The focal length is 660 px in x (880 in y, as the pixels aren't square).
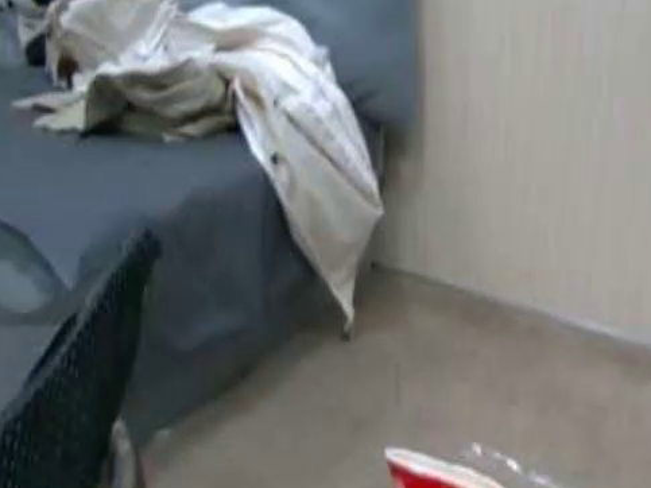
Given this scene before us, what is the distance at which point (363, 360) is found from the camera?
1.184 m

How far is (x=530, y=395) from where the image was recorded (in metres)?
1.084

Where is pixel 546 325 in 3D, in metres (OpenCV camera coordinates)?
(0.441, 0.123, 1.277)

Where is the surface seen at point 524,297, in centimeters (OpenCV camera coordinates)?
(41.2, 8.3, 132.6)

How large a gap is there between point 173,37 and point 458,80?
54.9 centimetres

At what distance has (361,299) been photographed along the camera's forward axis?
4.511 feet

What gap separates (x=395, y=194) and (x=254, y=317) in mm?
500

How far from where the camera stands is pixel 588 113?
1188 mm

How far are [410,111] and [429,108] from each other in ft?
0.206

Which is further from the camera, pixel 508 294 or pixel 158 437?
pixel 508 294

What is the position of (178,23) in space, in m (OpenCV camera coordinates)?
(-0.264, -0.300, 1.252)

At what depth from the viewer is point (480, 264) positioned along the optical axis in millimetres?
1368

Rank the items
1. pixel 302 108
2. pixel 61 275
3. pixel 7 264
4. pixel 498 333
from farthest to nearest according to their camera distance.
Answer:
pixel 498 333, pixel 302 108, pixel 7 264, pixel 61 275

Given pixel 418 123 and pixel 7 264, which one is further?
pixel 418 123

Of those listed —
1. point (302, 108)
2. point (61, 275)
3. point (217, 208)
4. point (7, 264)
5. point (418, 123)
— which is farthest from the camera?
point (418, 123)

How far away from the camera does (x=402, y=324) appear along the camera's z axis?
51.03 inches

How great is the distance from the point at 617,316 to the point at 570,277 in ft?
0.345

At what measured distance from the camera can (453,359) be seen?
1.187 meters

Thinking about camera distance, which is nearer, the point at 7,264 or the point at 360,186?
the point at 7,264

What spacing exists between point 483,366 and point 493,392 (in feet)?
0.231

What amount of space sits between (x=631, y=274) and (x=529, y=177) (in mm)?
239

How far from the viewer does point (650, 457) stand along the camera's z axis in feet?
3.081

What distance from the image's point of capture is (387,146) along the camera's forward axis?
143.8 centimetres
